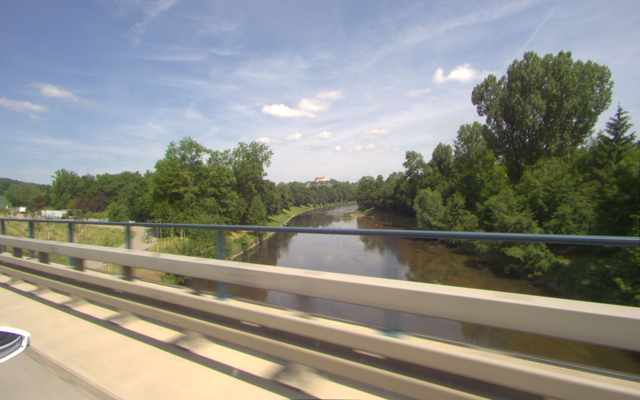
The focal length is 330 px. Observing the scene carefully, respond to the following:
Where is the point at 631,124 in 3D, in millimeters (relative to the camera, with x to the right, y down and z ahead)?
(44238, -11198, 46531)

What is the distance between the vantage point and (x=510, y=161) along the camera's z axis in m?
65.7

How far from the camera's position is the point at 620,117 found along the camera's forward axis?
154 ft

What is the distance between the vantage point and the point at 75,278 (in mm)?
3961

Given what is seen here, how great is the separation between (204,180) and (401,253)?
73394 millimetres

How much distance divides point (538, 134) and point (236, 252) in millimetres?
61224

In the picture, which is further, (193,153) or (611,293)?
(193,153)

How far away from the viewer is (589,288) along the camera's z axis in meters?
29.1

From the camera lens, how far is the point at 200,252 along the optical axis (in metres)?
45.3

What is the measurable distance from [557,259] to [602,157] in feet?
62.0

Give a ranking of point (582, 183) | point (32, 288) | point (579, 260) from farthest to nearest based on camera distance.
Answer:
point (582, 183), point (579, 260), point (32, 288)

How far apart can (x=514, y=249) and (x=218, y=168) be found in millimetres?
59669

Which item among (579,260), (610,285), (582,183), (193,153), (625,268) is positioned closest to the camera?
(625,268)

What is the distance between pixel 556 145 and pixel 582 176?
1738 cm

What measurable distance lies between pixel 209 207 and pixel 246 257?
13.1m

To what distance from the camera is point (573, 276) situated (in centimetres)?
3478

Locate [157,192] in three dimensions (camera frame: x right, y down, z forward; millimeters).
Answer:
(-33397, -2710, 67040)

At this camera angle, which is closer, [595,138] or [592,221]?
[592,221]

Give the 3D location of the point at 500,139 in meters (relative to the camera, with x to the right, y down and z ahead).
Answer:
(35.81, -12.69, 65.16)

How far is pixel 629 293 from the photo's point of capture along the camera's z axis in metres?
24.6

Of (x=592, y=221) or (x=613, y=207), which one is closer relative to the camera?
(x=613, y=207)

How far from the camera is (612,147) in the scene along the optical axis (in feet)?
156

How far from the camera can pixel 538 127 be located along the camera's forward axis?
5978 cm
